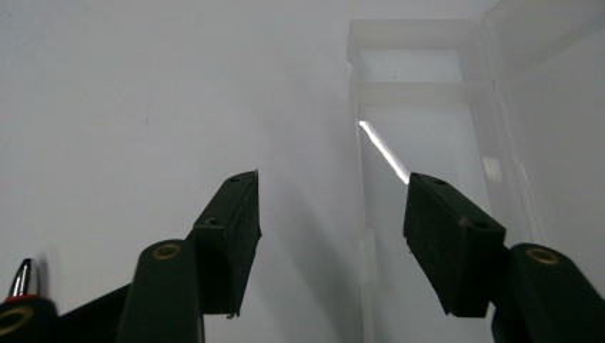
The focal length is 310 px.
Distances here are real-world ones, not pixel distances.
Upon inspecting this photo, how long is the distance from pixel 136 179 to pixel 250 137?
6.3cm

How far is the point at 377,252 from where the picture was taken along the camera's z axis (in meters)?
0.147

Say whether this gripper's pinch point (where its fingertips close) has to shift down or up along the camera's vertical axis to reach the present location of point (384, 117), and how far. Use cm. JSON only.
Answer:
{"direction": "up", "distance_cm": 3.6}

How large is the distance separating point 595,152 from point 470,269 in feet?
0.412

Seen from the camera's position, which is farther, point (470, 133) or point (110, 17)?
point (110, 17)

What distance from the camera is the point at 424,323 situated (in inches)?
5.34

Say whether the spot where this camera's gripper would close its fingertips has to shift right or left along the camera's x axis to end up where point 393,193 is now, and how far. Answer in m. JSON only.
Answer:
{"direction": "right", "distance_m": 0.037}

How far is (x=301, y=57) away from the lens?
0.187 m

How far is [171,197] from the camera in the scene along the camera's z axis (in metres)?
0.157

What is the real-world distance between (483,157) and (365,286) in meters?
0.092

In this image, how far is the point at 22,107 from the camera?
176mm

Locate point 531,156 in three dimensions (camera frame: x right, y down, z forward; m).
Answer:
(0.122, -0.008, 0.163)

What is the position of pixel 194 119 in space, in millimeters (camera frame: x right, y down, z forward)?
(-60, -29, 173)

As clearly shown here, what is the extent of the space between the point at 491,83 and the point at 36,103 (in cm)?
26.4

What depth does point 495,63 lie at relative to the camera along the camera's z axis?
184 millimetres

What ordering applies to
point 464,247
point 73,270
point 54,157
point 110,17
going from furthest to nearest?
point 110,17 → point 54,157 → point 73,270 → point 464,247

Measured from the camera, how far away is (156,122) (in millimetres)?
172

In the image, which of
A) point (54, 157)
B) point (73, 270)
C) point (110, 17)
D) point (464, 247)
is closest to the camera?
point (464, 247)

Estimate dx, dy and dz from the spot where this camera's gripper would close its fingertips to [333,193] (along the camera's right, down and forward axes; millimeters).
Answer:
(7, 5, 45)

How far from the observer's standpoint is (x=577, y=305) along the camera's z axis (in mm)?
53

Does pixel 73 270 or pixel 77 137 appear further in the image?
pixel 77 137

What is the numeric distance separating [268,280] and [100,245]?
3.29 inches

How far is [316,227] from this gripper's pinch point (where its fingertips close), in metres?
0.044

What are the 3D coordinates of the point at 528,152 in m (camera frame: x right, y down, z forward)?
(0.121, -0.010, 0.164)

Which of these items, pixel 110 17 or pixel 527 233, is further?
pixel 110 17

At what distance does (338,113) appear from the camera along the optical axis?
17.3cm
